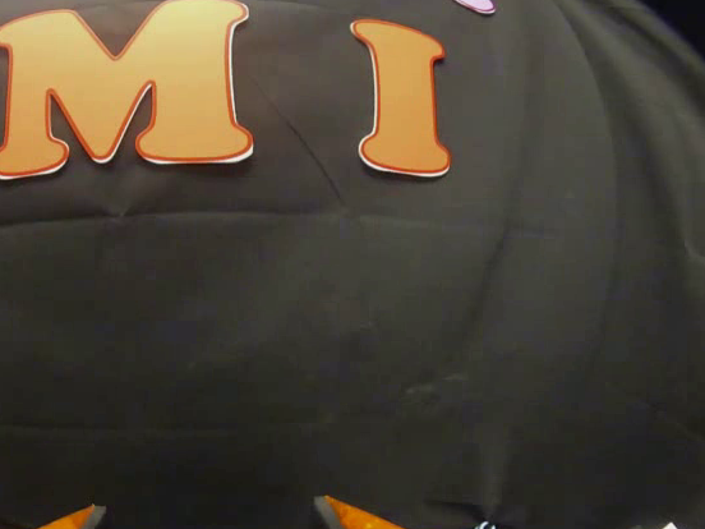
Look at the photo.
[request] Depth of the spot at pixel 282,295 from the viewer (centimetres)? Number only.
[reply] 60.7
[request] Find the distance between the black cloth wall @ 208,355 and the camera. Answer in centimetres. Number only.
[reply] 58.0
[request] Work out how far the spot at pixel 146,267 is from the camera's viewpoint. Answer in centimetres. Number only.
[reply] 52.9
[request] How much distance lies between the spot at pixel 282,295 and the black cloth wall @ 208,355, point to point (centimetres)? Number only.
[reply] 15.5
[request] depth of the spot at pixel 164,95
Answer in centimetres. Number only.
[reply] 49.7
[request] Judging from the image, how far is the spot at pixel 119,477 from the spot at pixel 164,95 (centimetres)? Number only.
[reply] 75.2
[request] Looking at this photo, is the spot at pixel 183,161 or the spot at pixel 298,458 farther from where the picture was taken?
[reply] spot at pixel 298,458
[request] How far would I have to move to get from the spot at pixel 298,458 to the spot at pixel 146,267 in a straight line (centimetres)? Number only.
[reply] 47.5
